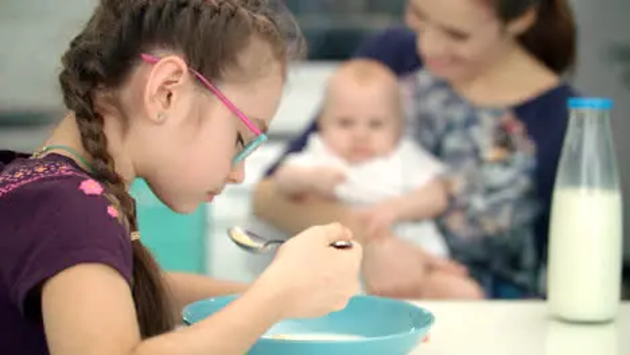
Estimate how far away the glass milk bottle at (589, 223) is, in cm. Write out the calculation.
Edges: (584, 97), (584, 322)
Actual size ≈ 24.7 cm
Size in pixels = 322 - 97 = 225 px
Focal length ≈ 1620 px
Distance from the camera = focal length * actual size / size in pixels = 1620 * 24.7 / 225 = 177.8 cm
